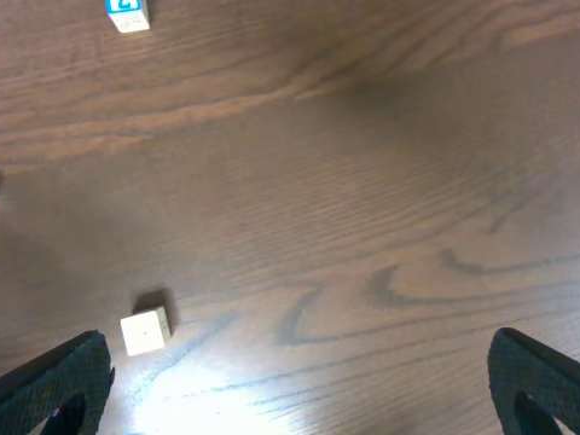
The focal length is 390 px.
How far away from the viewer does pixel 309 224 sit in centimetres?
37.1

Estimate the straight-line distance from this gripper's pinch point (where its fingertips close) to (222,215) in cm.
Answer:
28.1

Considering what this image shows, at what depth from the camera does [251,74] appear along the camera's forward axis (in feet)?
1.244

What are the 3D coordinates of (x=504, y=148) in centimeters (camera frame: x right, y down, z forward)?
(21.6, -7.0, 39.0)

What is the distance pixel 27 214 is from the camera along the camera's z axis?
0.354m

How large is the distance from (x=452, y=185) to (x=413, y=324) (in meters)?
0.140

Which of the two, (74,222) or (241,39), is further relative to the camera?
(241,39)

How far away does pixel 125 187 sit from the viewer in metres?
0.362

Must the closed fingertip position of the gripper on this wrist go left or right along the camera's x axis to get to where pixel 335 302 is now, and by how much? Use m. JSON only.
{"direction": "right", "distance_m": 0.042}

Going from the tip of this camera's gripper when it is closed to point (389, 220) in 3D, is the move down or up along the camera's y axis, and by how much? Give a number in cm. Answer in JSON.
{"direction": "up", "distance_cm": 3.1}

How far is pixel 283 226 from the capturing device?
0.369 m

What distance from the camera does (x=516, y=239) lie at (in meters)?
0.383

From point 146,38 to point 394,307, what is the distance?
13.76 inches

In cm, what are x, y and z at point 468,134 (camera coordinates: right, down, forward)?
(17.9, -8.3, 38.9)

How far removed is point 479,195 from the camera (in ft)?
1.261

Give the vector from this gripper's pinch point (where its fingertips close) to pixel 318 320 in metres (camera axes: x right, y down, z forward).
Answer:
(0.026, 0.061, 0.269)

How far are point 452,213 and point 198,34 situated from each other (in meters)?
0.302

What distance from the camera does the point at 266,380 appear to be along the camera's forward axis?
0.356 m

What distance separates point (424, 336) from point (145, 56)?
1.235ft

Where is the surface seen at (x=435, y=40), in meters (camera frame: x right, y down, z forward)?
(0.149, -0.180, 0.395)

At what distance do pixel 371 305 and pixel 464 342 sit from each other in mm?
97

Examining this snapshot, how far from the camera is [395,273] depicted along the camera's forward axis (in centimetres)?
37.2

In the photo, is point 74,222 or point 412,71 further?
point 412,71

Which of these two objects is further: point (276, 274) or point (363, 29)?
point (363, 29)

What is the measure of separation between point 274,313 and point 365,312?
0.085 meters
